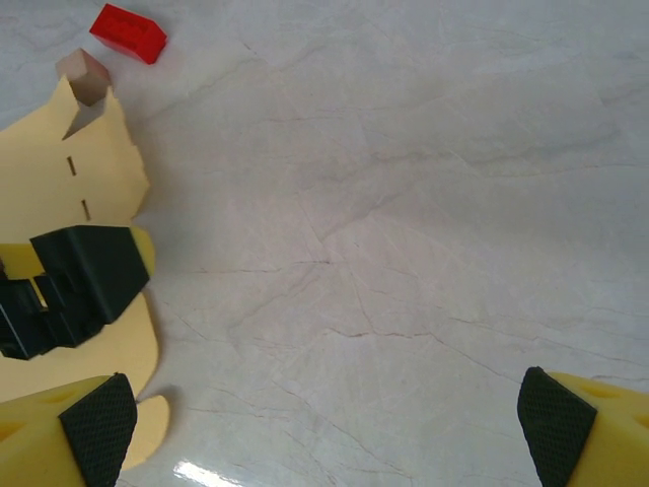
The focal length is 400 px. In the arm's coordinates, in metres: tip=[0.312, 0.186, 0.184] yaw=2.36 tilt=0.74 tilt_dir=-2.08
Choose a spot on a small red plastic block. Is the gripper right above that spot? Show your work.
Small red plastic block: pixel (125, 30)
Spot straight below the gripper: (390, 363)
Offset right in the picture ≈ -0.212 m
Offset up in the picture ≈ 0.282 m
Picture right, in the arm's axes = (cos(yaw), sin(yaw)) = (cos(2.36), sin(2.36)) = (-0.710, 0.704)
Picture up, in the arm's axes = (-sin(yaw), cos(yaw)) = (-0.704, -0.710)
Move = offset right × picture right + offset up × picture up = -0.212 × (-0.710, 0.704) + 0.282 × (-0.704, -0.710) = (-0.048, -0.349) m
New position = tip + move = (0.312, 0.186) + (-0.048, -0.349) = (0.264, -0.163) m
Distance to move = √((-0.048)² + (-0.349)²) = 0.352 m
Lined up (within 0.02 m)? 0.352 ≥ 0.02, so no
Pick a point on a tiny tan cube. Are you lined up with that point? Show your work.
Tiny tan cube: pixel (88, 76)
Spot straight below the gripper: (390, 363)
Offset right in the picture ≈ -0.243 m
Offset up in the picture ≈ 0.241 m
Picture right, in the arm's axes = (cos(yaw), sin(yaw)) = (cos(2.36), sin(2.36)) = (-0.710, 0.704)
Picture up, in the arm's axes = (-sin(yaw), cos(yaw)) = (-0.704, -0.710)
Move = offset right × picture right + offset up × picture up = -0.243 × (-0.710, 0.704) + 0.241 × (-0.704, -0.710) = (0.003, -0.342) m
New position = tip + move = (0.312, 0.186) + (0.003, -0.342) = (0.315, -0.156) m
Distance to move = √(0.003² + (-0.342)²) = 0.342 m
Lined up (within 0.02 m)? 0.342 ≥ 0.02, so no
